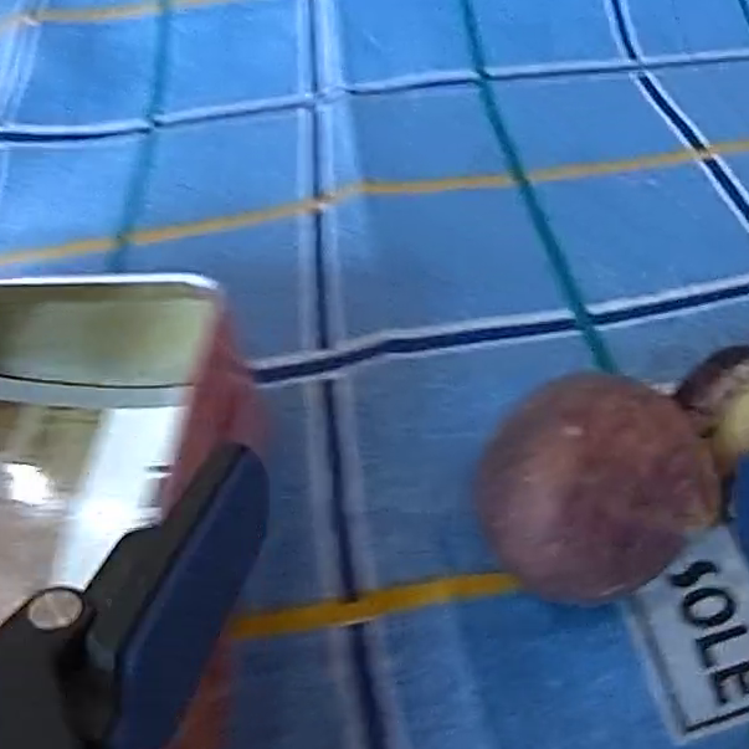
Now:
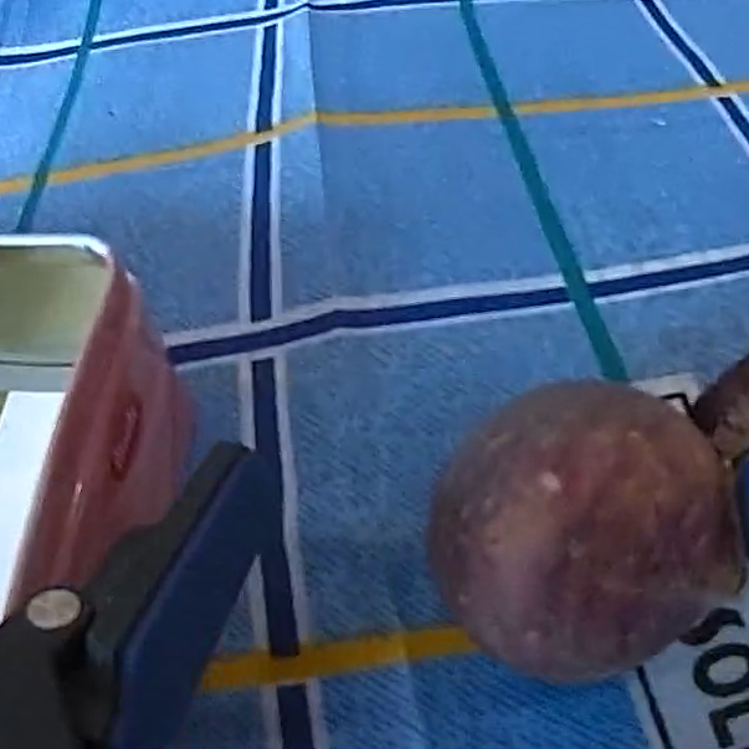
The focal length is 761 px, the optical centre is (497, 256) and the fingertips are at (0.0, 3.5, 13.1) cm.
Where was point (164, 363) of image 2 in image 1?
[249, 382]
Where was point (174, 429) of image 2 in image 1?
[256, 434]
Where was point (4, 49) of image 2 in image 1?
[78, 127]
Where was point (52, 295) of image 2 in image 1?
[152, 326]
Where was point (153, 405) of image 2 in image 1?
[240, 415]
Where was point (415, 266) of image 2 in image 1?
[451, 304]
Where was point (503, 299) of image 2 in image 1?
[524, 328]
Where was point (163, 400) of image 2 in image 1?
[248, 411]
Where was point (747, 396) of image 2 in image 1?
[711, 386]
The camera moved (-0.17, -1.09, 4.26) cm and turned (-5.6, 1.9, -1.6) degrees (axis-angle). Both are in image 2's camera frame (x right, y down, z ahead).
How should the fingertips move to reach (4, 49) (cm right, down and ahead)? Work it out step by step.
In image 1: (78, 127)
Lens distortion: too large to triangulate
Depth ≈ 25.4 cm
Right of the camera ≈ -20.1 cm
Down from the camera ≈ -8.4 cm
From the fingertips = (right, down, depth) - fingertips = (-20.1, -8.4, 25.4) - (0.0, 3.5, 13.1) = (-20.1, -11.9, 12.3) cm
If I closed now, would that point be between the fingertips? no
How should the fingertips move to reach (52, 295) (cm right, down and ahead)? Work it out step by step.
In image 1: (152, 326)
Lens distortion: too large to triangulate
Depth ≈ 14.0 cm
Right of the camera ≈ -9.3 cm
Down from the camera ≈ 0.8 cm
From the fingertips = (right, down, depth) - fingertips = (-9.3, 0.8, 14.0) - (0.0, 3.5, 13.1) = (-9.3, -2.7, 0.9) cm
If I closed now, would that point be between the fingertips? no
